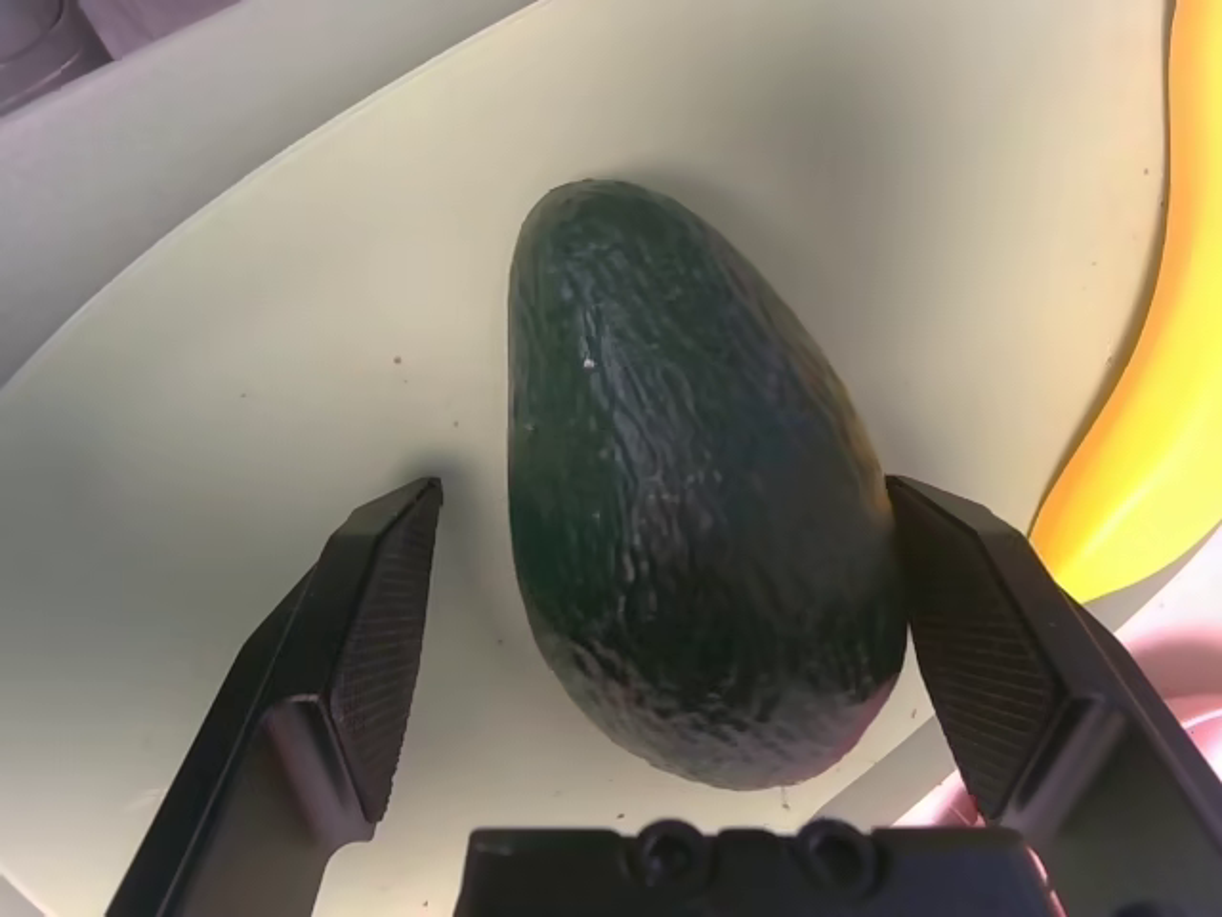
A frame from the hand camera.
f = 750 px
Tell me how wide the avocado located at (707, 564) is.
About 53 millimetres

